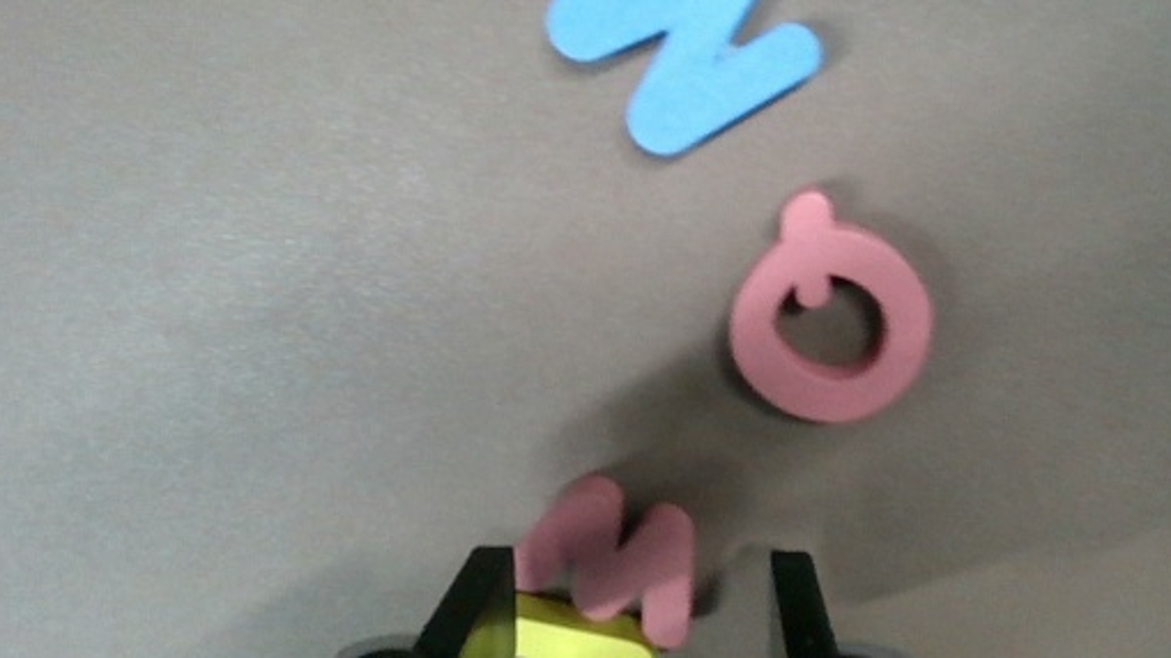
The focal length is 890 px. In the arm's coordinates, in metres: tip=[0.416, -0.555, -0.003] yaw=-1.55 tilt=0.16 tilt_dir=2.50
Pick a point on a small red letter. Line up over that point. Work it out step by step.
Small red letter: at (610, 557)
Where the gripper would land: (639, 623)
Offset right in the picture ≈ -0.005 m
Offset up in the picture ≈ 0.014 m
Picture right, in the arm's axes = (cos(yaw), sin(yaw)) = (cos(-1.55), sin(-1.55)) = (0.021, -1.000)
Picture up, in the arm's axes = (-sin(yaw), cos(yaw)) = (1.000, 0.021)
Move = offset right · picture right + offset up · picture up = -0.005 · (0.021, -1.000) + 0.014 · (1.000, 0.021) = (0.014, 0.005) m
New position = tip + move = (0.416, -0.555) + (0.014, 0.005) = (0.430, -0.550) m
Distance to move = √(0.014² + 0.005²) = 0.015 m
Lined up before moving (within 0.02 m)? 0.015 < 0.02, so yes
